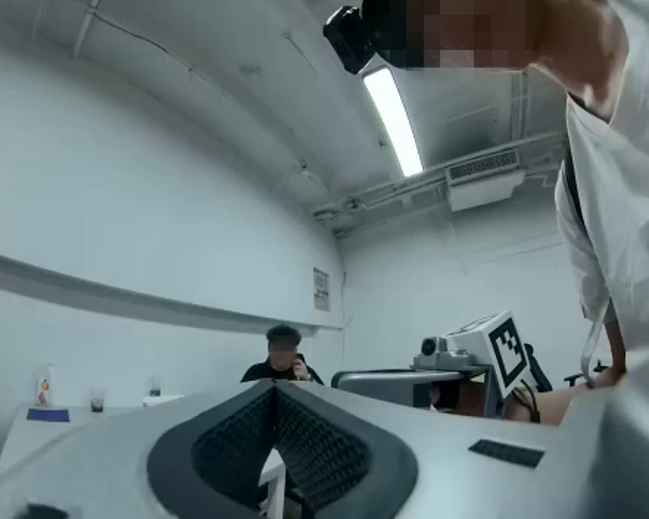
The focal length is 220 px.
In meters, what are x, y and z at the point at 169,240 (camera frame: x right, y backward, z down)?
(-1.009, -1.238, -0.142)

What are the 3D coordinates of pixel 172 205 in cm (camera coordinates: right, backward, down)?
(-104.5, -131.1, -40.7)

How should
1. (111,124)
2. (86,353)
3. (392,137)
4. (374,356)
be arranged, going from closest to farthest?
(86,353) < (111,124) < (392,137) < (374,356)

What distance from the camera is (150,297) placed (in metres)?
1.062

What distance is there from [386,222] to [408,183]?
73.4 cm

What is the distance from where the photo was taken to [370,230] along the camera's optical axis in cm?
345.4

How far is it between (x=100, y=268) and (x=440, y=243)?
344.0 centimetres

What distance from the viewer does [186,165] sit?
1476 mm

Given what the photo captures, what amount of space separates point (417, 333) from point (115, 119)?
3.686 meters

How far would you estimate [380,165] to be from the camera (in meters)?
2.610

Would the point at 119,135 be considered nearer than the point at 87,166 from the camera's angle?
No

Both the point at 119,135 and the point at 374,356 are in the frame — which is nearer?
the point at 119,135

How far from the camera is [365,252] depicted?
3396 millimetres

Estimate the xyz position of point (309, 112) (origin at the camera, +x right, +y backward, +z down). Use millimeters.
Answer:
(-85, -1942, -1407)

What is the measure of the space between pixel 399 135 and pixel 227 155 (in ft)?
5.099

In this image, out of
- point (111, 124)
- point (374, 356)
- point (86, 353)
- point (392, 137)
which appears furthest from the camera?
point (374, 356)

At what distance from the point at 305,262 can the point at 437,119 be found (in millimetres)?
2110

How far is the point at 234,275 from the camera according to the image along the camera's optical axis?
1665 millimetres

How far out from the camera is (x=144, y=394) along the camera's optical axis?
3.093ft

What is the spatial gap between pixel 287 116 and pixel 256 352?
227.1 centimetres

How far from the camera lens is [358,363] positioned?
2961 millimetres

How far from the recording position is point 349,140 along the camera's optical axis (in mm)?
2271

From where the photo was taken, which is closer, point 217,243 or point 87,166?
point 87,166
